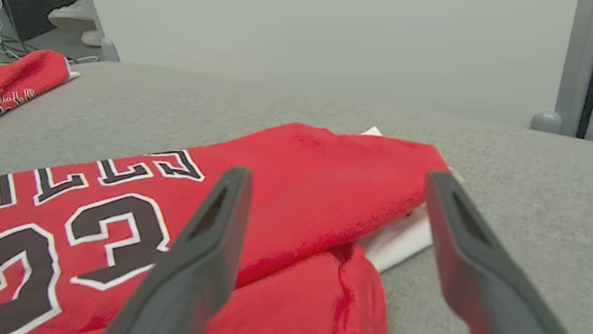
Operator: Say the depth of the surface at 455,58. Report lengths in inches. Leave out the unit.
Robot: 24.1
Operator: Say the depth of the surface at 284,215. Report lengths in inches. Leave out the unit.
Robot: 7.9
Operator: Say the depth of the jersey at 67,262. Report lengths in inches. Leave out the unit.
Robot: 7.9
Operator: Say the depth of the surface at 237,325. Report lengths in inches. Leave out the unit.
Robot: 6.5
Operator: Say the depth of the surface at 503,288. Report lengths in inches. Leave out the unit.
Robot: 2.7
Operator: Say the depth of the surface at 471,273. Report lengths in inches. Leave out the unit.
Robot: 3.0
